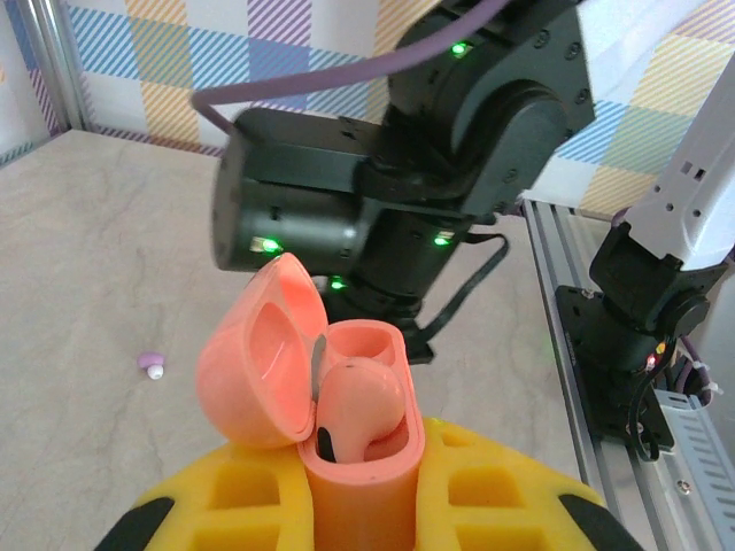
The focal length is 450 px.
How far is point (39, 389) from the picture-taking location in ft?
1.16

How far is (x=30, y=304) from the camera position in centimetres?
41.9

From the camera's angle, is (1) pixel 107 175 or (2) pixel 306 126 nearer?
(2) pixel 306 126

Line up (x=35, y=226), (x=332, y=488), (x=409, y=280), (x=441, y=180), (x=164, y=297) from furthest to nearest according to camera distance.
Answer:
(x=35, y=226), (x=164, y=297), (x=409, y=280), (x=441, y=180), (x=332, y=488)

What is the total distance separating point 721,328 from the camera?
0.52m

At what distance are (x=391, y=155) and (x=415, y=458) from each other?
5.94 inches

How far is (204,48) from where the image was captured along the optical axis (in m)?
0.65

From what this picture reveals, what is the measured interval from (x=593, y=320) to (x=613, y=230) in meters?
0.10

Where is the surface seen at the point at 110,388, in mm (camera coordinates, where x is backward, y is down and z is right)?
(-363, 91, -203)

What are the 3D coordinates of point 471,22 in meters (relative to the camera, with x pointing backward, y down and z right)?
(-0.173, -0.098, 0.043)

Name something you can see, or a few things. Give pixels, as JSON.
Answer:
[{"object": "lid", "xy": [262, 362]}]

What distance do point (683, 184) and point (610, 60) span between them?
7.28 inches

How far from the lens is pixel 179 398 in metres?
0.36

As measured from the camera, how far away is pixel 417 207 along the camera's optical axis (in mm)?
198

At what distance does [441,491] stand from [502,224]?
2.026ft

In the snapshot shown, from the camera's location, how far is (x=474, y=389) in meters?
0.41

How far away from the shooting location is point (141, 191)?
23.18 inches

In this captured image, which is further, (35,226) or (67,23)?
(67,23)
